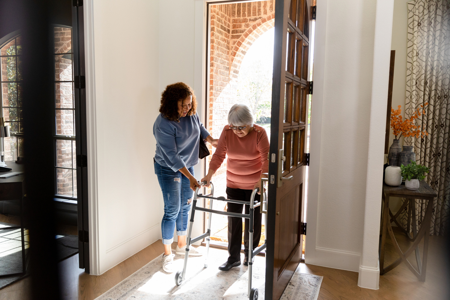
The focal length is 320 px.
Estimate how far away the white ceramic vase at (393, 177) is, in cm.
269.3
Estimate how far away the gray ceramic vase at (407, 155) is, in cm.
289.5
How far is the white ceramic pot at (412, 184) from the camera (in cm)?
261.7
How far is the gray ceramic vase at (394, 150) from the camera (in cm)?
299.0
